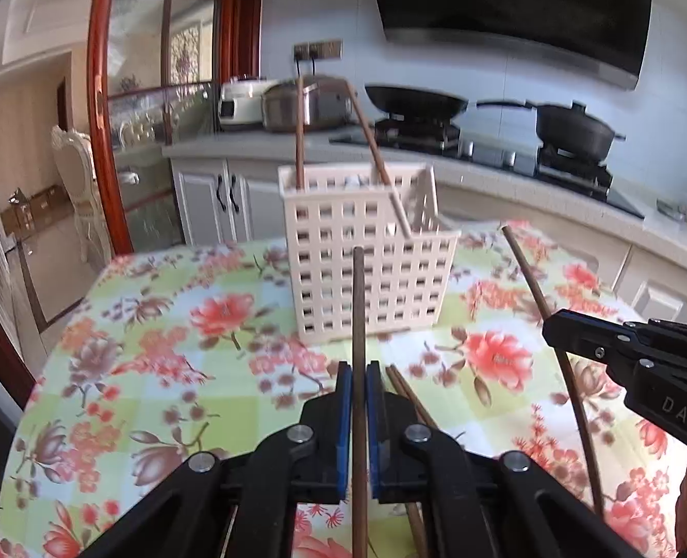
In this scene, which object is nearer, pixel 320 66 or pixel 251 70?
pixel 320 66

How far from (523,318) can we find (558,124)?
602mm

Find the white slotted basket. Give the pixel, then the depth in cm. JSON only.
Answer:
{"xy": [329, 275], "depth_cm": 26.1}

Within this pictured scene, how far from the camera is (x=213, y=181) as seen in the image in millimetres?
1017

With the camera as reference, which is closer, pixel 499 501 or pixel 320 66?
pixel 499 501

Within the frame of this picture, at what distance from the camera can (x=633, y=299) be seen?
1.601ft

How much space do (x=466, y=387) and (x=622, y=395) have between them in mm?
186

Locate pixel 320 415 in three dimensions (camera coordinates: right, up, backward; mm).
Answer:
(-7, -40, -87)

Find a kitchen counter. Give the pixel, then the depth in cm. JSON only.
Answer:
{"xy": [516, 187], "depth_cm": 53.4}

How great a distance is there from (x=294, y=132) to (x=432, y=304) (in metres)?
0.921

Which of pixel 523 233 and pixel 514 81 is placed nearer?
pixel 523 233

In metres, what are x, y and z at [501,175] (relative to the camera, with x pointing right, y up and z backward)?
(0.315, 0.214, -0.564)

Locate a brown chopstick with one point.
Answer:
[358, 306]

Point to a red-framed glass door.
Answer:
[98,110]

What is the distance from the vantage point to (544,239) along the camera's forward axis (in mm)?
532

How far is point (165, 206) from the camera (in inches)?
52.38

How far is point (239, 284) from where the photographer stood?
1.266 ft

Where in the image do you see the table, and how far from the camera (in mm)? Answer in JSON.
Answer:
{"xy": [180, 342], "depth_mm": 296}

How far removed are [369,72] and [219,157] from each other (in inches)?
27.31

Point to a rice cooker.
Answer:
(309,104)

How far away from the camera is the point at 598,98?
704mm

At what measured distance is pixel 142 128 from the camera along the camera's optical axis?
1.074 metres

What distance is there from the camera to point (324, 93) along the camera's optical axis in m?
0.965
